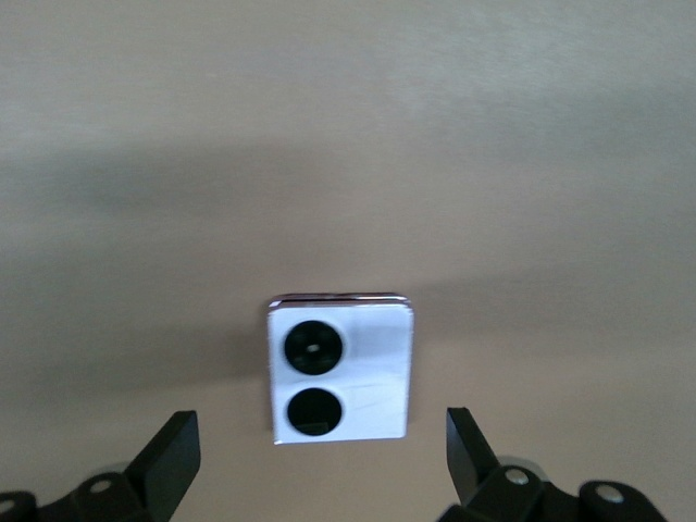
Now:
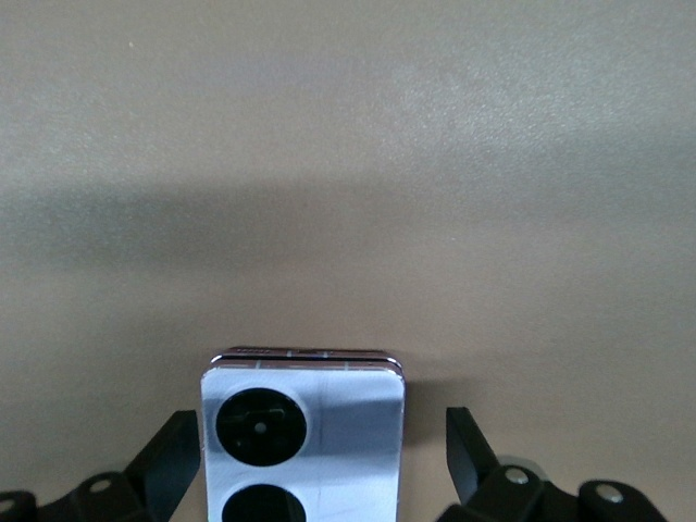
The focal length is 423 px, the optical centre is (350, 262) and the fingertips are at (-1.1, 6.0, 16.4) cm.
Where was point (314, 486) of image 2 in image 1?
[350, 388]
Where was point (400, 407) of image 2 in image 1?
[410, 330]
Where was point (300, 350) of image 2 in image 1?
[336, 294]
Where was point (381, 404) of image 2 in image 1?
[396, 329]
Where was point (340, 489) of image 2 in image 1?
[368, 389]
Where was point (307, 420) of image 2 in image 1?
[345, 342]
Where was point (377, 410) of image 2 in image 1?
[394, 333]
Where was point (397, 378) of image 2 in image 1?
[407, 311]
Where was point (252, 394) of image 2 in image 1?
[307, 325]
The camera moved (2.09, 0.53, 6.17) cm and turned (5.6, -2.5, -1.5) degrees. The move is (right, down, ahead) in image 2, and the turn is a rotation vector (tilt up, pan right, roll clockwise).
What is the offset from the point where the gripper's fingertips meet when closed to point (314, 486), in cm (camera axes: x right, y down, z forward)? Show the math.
Match in image 1: (350, 388)
Lens distortion: small
Corrected for the turn = (350, 388) rotated by (-5.6, 2.5, 1.5) degrees = (365, 435)
Disparity in x = 365 - 314 = 51 px
Pixels from centre = 365 - 350 = 15 px
Depth = (focal length × move right - pixels from centre × move ahead) / disparity = (423 × 2.09 - 15 × 6.17) / 51 = (884.07 - 92.55) / 51 = 791.52 / 51 = 15.5 cm
Right of the camera = (x - centre x) × depth / focal length = (314 - 350) × 15.5 / 423 = -1.3 cm
Down from the camera = (y - centre y) × depth / focal length = (486 - 262) × 15.5 / 423 = 8.2 cm
Offset = (right, down, depth) - fingertips = (-1.3, 8.2, 15.5) - (-1.1, 6.0, 16.4) = (-0.2, 2.2, -0.9) cm
Between the fingers? no
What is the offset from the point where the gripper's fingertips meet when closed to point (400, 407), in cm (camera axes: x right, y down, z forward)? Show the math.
Match in image 1: (410, 330)
Lens distortion: small
Corrected for the turn = (410, 330) rotated by (-5.6, 2.5, 1.5) degrees = (428, 376)
Disparity in y = 376 - 407 = -31 px
Pixels from centre = 376 - 262 = 114 px
Depth = (focal length × move down - pixels from centre × move ahead) / disparity = (423 × 0.53 - 114 × 6.17) / (-31) = (224.19 - 703.38) / (-31) = -479.19 / (-31) = 15.5 cm
Right of the camera = (x - centre x) × depth / focal length = (400 - 350) × 15.5 / 423 = 1.8 cm
Down from the camera = (y - centre y) × depth / focal length = (407 - 262) × 15.5 / 423 = 5.3 cm
Offset = (right, down, depth) - fingertips = (1.8, 5.3, 15.5) - (-1.1, 6.0, 16.4) = (2.9, -0.7, -0.9) cm
Between the fingers? maybe
